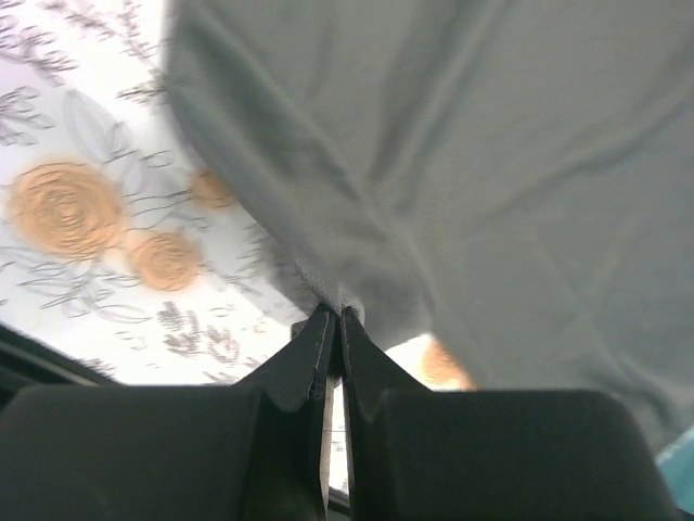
Q: Roughly how far is the point at (x=457, y=160) from the point at (x=150, y=139) in the actual scene?
(A) 80 millimeters (B) 141 millimeters
A: B
Q: Roughly how far is the point at (x=651, y=16) from the point at (x=357, y=363) in the actual scene?
(A) 242 millimeters (B) 131 millimeters
A: A
Q: Roughly how far is the point at (x=491, y=352) from the point at (x=385, y=98) in the actual scene?
(A) 50 millimeters (B) 94 millimeters (C) 176 millimeters (D) 27 millimeters
A: C
Q: Does the gap between the lens and the point at (x=357, y=363) exceed 40 millimeters?
(A) No (B) Yes
A: B
